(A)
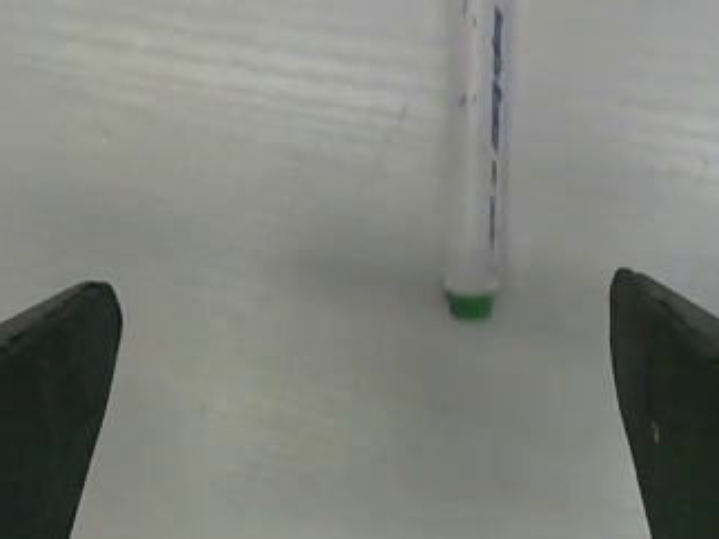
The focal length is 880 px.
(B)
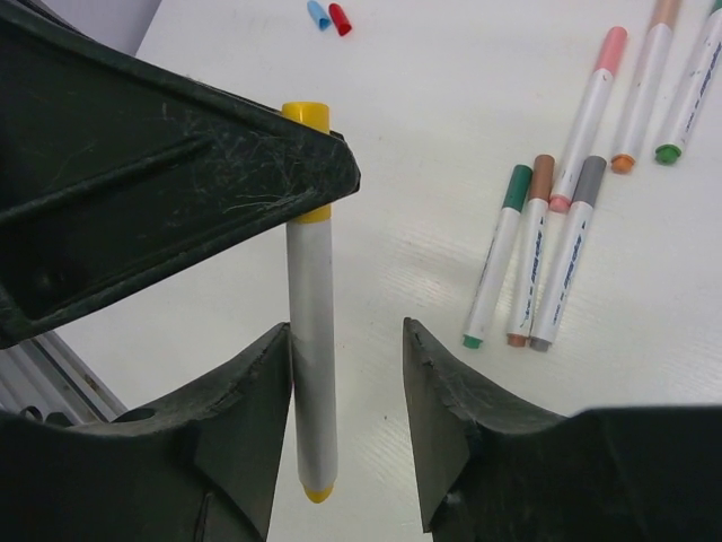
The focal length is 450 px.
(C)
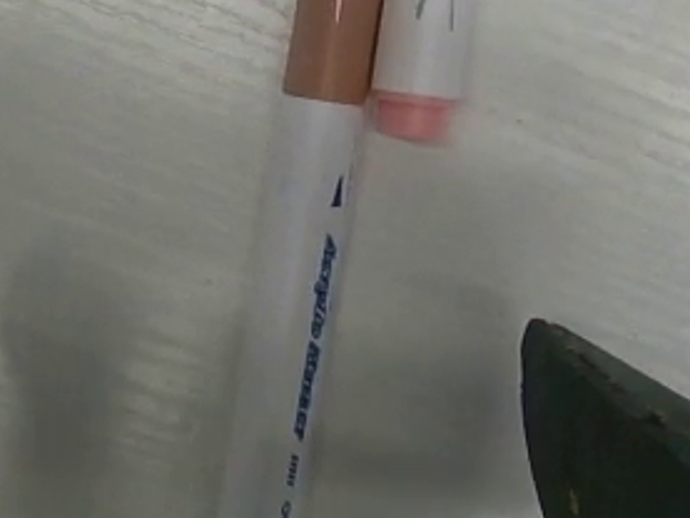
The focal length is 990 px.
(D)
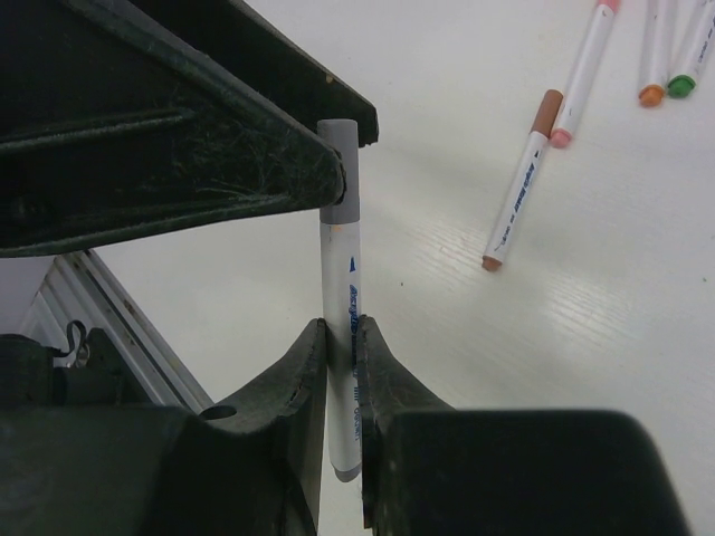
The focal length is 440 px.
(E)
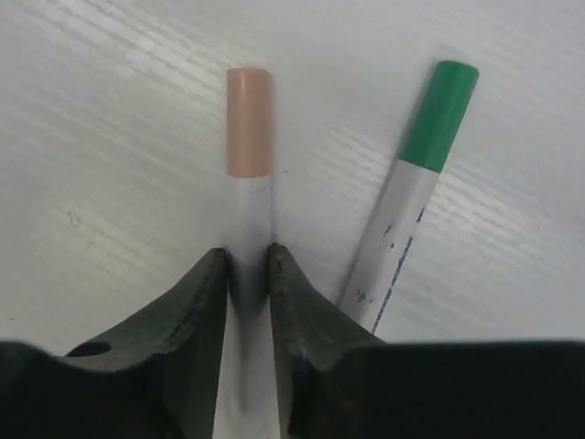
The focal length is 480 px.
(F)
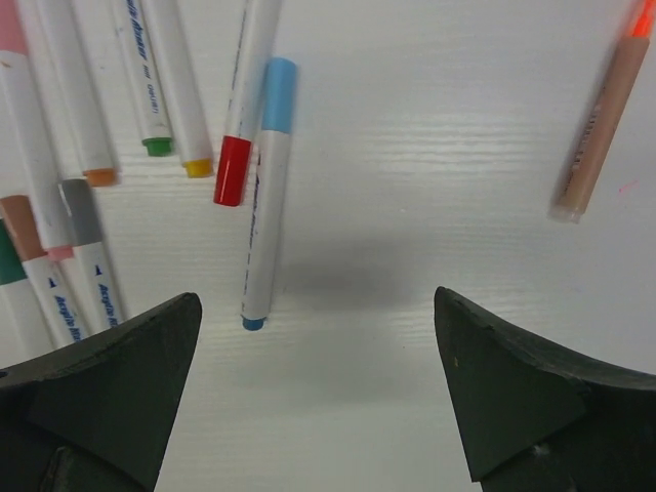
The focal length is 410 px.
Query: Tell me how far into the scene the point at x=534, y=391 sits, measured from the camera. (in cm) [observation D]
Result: 24.8
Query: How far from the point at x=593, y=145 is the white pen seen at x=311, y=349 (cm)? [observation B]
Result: 23.6
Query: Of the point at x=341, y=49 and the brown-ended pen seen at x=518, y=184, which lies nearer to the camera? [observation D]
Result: brown-ended pen seen at x=518, y=184
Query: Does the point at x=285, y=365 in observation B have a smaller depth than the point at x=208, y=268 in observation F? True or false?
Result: true
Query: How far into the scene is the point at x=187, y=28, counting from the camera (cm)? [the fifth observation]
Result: 13.4
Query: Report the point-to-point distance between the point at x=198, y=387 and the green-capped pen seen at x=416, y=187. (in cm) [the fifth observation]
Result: 8.3
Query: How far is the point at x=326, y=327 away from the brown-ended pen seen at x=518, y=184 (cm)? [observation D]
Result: 19.3
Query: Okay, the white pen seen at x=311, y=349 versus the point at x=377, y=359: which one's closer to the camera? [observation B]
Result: white pen seen at x=311, y=349
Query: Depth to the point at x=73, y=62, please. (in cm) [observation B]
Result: 8.9
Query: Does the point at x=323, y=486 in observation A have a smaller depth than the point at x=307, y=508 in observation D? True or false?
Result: false
